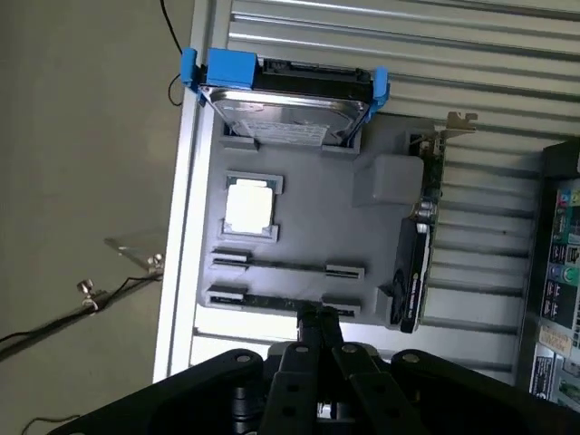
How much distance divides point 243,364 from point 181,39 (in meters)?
1.338

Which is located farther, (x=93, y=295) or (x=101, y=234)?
(x=101, y=234)

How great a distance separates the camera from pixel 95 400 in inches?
49.53

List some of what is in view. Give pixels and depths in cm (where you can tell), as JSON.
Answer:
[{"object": "blue bracket", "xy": [232, 69], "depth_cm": 19.7}, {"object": "cable", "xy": [169, 24]}, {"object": "grey parts tray", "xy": [381, 227], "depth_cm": 34.8}, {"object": "ram", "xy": [272, 302], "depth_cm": 34.6}, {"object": "square silver processor", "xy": [247, 207], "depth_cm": 33.7}]

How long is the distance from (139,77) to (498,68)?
1184 millimetres

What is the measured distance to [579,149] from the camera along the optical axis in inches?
11.78

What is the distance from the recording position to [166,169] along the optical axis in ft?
3.995

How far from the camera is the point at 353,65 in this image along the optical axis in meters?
0.355

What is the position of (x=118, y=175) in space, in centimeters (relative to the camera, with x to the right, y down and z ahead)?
(-59.1, -16.0, 122.6)

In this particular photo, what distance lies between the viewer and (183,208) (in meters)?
0.359

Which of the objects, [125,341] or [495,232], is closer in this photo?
[495,232]

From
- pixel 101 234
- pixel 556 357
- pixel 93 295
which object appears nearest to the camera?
pixel 556 357

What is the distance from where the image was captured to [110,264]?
123.3 centimetres

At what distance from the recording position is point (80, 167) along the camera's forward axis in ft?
4.042

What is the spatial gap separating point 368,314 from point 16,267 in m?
1.378

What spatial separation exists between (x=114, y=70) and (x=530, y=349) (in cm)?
137.9

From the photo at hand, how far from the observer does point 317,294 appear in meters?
0.351

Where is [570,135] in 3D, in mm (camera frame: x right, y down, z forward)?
(278, -85, 349)
